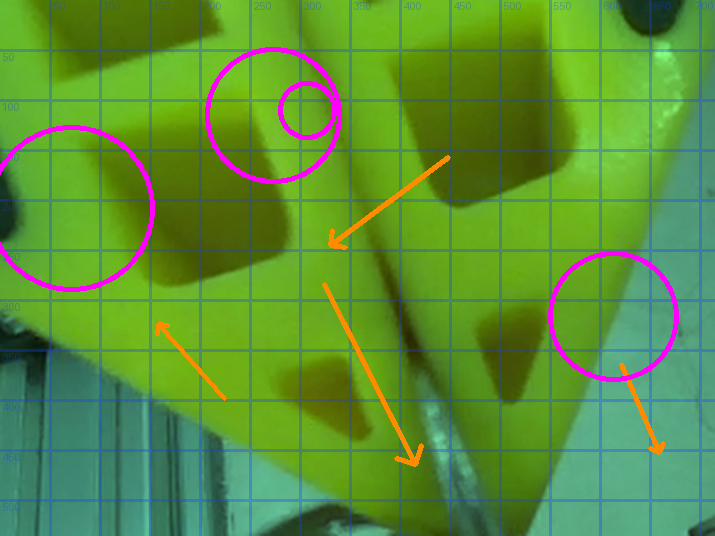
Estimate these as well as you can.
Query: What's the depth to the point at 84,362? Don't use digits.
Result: fourteen inches
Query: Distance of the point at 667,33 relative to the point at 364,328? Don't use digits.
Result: one inch
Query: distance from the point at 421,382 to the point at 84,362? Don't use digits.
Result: twelve inches
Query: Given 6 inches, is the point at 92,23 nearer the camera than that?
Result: yes
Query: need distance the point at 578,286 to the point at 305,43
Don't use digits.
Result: one inch
